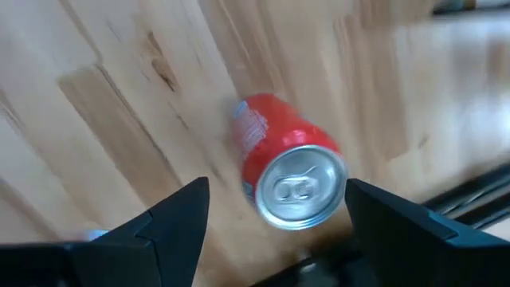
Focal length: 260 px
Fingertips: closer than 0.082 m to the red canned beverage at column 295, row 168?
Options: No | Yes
Yes

